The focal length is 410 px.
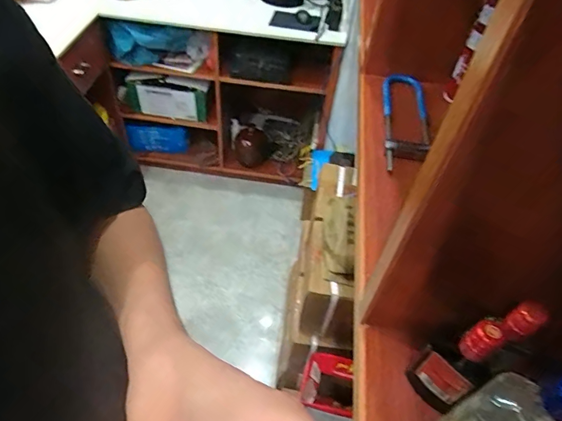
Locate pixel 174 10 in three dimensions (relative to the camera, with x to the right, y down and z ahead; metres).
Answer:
(-0.468, -0.871, 1.854)

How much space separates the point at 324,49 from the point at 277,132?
64.5cm

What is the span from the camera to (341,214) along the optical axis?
1007 mm

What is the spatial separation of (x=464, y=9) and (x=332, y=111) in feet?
3.263

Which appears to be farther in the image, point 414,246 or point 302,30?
point 302,30

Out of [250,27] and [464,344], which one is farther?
[250,27]

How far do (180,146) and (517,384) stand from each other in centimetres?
220.0

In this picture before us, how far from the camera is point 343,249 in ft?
3.179

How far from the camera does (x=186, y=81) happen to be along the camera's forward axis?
6.120ft

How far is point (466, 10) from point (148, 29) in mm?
1343

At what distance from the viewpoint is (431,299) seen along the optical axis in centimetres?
48.4

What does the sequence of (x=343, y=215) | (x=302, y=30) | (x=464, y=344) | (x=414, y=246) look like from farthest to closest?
(x=302, y=30) > (x=343, y=215) > (x=414, y=246) > (x=464, y=344)

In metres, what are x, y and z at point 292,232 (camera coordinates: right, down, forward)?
(0.055, 0.111, 1.956)

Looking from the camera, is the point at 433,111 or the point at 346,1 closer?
the point at 433,111

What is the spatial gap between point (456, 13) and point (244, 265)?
129.3 cm

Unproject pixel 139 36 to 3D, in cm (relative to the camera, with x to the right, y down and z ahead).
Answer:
(-59.1, -72.0, 174.6)

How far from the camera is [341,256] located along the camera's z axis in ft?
3.162

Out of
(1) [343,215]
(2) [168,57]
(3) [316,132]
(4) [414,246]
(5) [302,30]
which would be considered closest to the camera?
(4) [414,246]

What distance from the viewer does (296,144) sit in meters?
2.260

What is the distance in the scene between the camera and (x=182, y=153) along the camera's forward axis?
2319mm

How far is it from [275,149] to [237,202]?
39.3 cm

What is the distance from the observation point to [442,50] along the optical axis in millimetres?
1077

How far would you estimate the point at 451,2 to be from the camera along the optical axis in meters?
0.925
